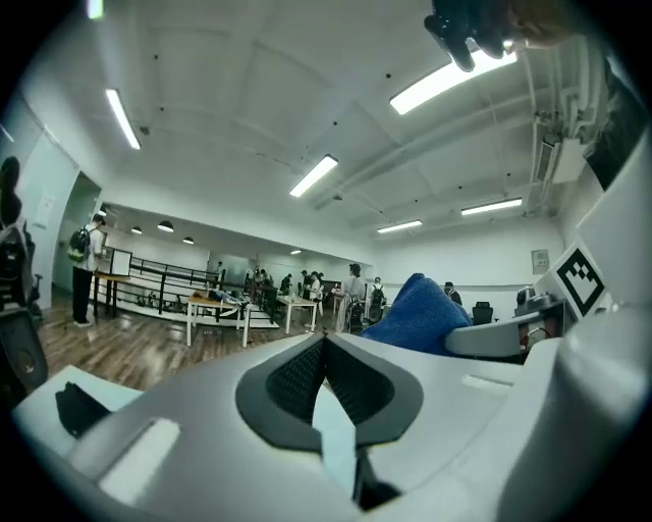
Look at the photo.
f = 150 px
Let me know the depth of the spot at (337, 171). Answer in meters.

2.98

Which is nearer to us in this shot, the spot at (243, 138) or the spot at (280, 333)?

spot at (243, 138)

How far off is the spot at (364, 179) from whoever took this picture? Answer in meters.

2.95

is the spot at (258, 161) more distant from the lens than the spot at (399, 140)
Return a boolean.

True

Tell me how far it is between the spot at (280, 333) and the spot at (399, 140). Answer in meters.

4.39

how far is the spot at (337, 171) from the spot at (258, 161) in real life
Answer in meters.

1.72

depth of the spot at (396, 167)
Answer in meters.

2.36

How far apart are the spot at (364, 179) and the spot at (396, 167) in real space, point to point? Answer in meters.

0.75

